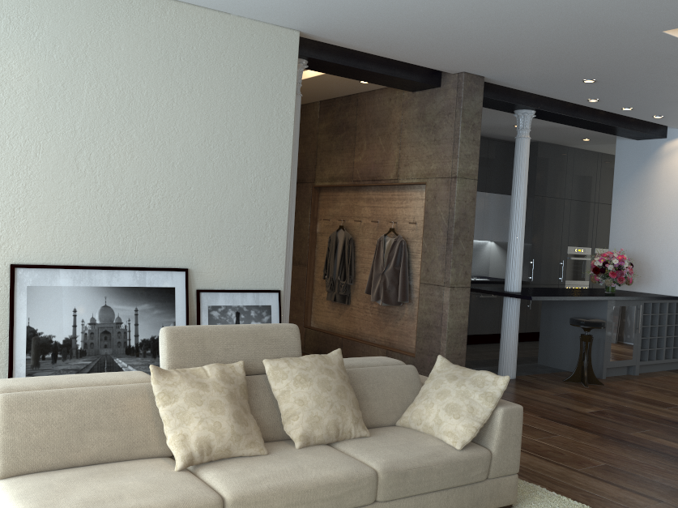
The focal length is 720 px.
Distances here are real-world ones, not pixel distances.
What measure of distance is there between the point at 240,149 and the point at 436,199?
2253mm

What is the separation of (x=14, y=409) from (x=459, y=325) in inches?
177

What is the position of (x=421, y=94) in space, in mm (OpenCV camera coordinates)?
(807, -1560, 7022)

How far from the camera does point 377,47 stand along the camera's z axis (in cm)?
589

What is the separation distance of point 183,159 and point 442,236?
2714 millimetres

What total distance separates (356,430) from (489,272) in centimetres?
797

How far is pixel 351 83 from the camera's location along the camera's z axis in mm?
7352

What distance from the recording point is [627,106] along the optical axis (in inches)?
305

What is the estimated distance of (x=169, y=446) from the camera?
3.16 meters

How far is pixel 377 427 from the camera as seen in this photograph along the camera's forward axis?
4.03 m

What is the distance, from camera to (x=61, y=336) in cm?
453

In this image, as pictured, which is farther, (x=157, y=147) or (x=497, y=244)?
(x=497, y=244)

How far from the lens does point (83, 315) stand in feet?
15.2

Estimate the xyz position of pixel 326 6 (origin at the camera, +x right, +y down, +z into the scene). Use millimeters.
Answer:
(-84, -1693, 4895)

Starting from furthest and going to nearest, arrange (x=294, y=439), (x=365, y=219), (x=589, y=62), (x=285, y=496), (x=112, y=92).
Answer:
(x=365, y=219)
(x=589, y=62)
(x=112, y=92)
(x=294, y=439)
(x=285, y=496)

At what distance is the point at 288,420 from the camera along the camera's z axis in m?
3.58

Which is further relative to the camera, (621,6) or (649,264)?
(649,264)

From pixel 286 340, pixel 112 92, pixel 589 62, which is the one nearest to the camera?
pixel 286 340

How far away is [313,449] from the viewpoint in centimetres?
354

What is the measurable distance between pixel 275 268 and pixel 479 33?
7.64 ft

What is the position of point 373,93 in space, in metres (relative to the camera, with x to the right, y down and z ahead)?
(0.37, -1.71, 7.63)

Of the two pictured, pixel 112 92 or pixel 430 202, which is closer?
pixel 112 92

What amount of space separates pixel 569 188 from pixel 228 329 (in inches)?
339
